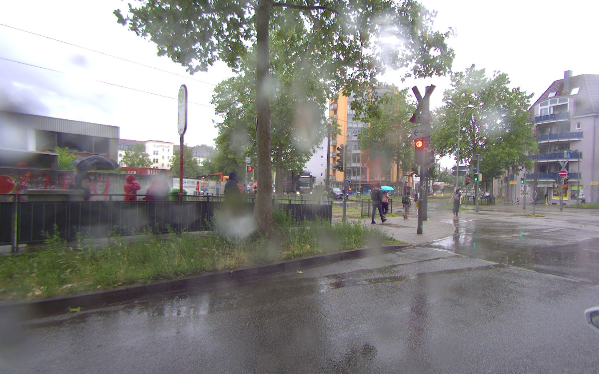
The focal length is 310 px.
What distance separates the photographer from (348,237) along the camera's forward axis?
7.96m

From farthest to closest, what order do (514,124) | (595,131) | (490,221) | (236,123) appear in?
(595,131) → (514,124) → (236,123) → (490,221)

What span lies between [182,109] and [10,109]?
16.8m

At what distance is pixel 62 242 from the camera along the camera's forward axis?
19.3 ft

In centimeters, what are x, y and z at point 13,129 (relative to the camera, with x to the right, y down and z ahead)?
(-1615, -325, 1724)

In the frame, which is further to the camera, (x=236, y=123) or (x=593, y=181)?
(x=593, y=181)

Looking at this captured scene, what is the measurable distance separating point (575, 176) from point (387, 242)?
49.9 m

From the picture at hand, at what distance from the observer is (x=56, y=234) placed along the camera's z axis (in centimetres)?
576

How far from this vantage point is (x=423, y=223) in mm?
12864

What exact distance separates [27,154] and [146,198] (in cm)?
1417

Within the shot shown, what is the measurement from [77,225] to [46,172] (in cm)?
1045

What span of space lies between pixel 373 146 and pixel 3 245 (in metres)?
53.1

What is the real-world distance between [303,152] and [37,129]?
28.0m

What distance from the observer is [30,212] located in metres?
5.50

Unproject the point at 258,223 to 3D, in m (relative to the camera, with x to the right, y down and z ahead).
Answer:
(-0.99, 0.75, 6.96)

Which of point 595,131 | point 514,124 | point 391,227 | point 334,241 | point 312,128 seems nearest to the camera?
point 334,241

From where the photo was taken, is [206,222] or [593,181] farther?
[593,181]

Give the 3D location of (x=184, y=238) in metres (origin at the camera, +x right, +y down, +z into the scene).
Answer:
(-2.52, 1.02, 6.58)

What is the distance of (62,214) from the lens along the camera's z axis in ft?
19.1

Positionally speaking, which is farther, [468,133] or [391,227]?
[468,133]

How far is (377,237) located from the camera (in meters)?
8.45

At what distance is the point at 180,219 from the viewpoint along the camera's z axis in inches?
291

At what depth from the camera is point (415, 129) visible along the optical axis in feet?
35.1
